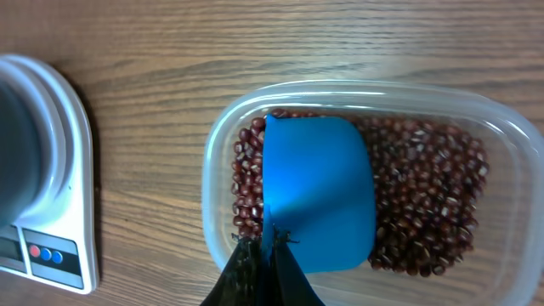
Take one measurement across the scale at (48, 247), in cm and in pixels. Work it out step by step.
Physical size ~ 21.5 cm
Edges: (49, 66), (49, 284)
Apparent size = 284 - 66 = 218 px
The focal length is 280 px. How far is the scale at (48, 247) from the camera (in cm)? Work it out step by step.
Depth = focal length * physical size / apparent size = 280 * 21.5 / 218 = 27.6 cm
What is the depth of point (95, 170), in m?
0.262
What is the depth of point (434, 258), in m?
0.153
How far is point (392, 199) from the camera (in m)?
0.159
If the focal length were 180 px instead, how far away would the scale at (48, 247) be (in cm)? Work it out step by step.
Depth = focal length * physical size / apparent size = 180 * 21.5 / 218 = 17.8 cm
